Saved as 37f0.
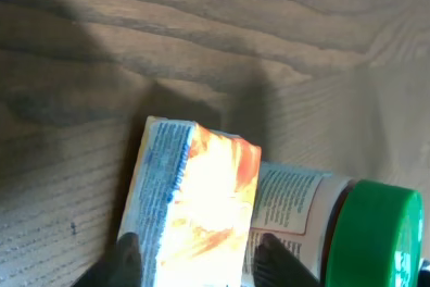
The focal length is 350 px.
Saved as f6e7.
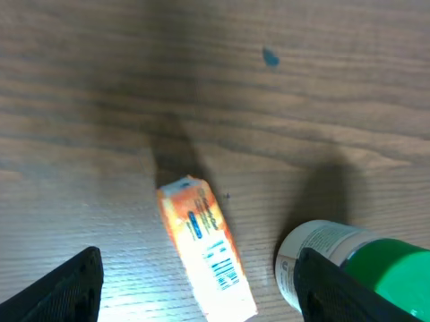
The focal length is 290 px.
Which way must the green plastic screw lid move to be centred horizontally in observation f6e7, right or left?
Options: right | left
left
